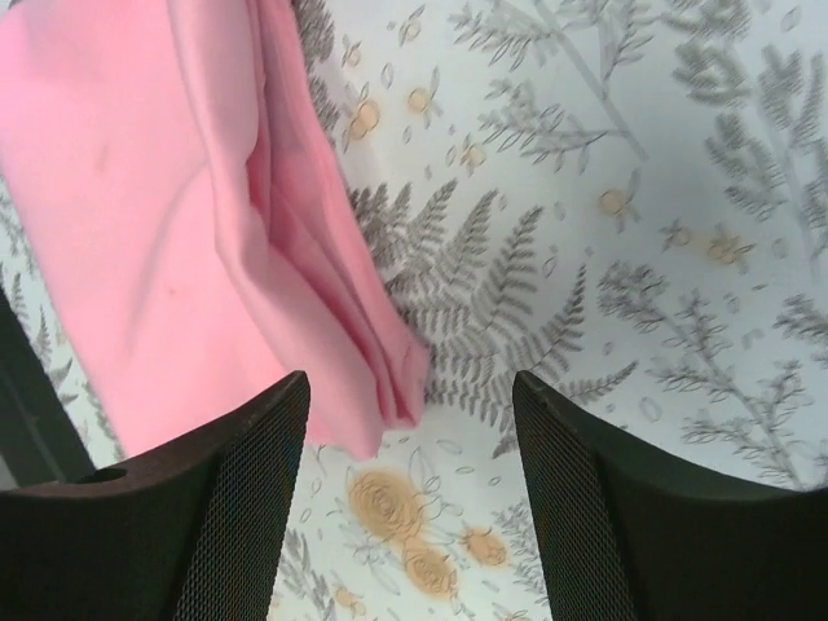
[request] How far is the pink cloth seen at (168, 164) from where the fingertips are? No need to be exact.
[reply] 170 mm
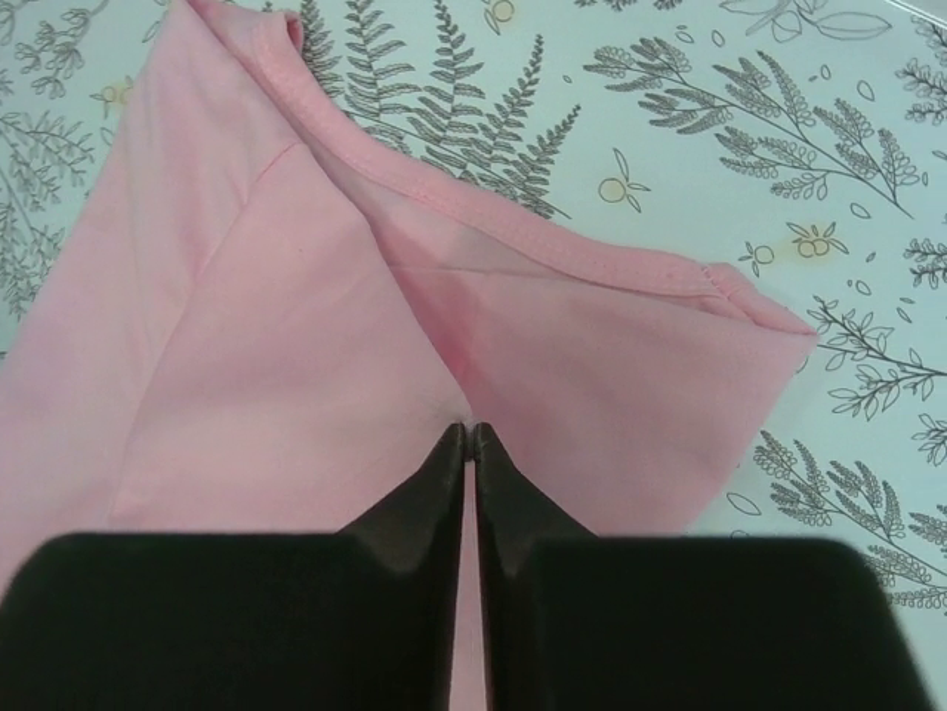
[request] How far is the pink cloth seen at (277, 299) from where the fingertips are? No need to be exact.
[reply] 92 mm
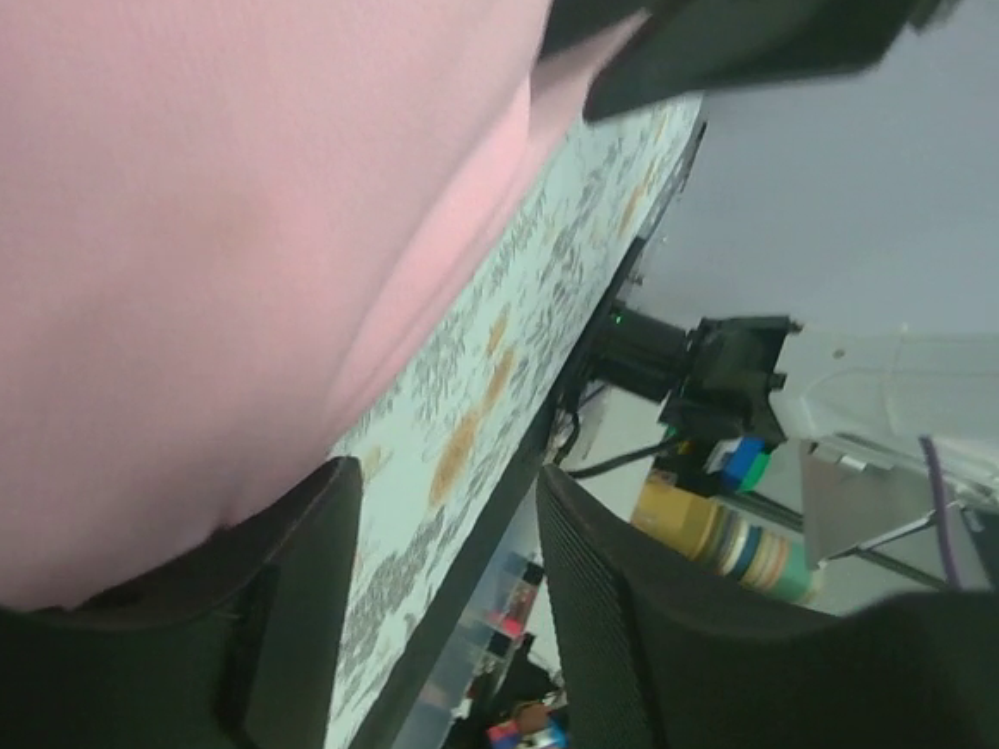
[request] How far is the pink cloth seen at (207, 195) from where the fingertips are? No need to be exact.
[reply] 82 mm
